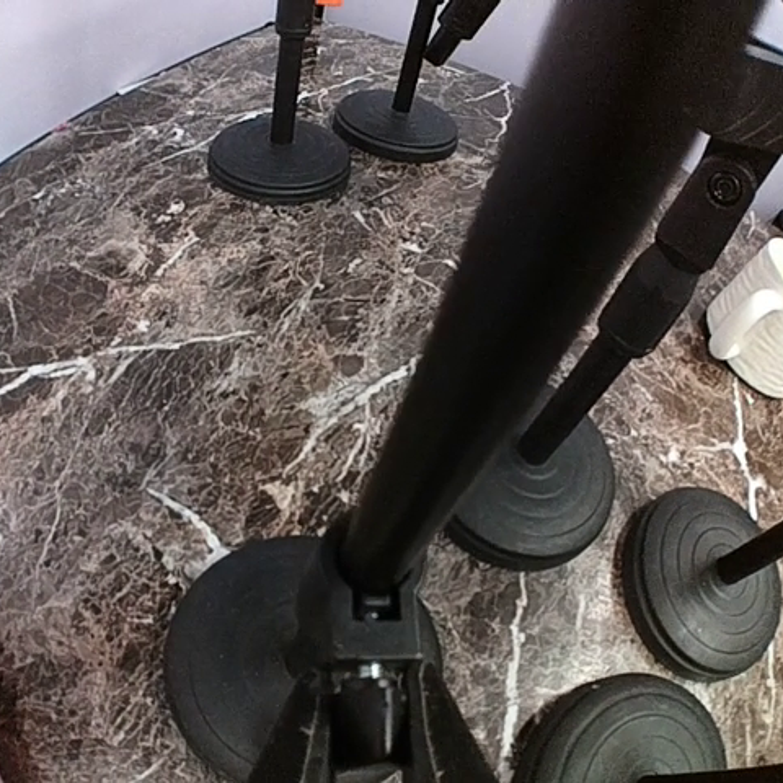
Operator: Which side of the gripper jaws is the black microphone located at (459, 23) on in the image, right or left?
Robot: right
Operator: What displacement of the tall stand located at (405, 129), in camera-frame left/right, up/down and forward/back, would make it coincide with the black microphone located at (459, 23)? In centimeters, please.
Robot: right 3.7 cm, up 5.8 cm, back 7.9 cm
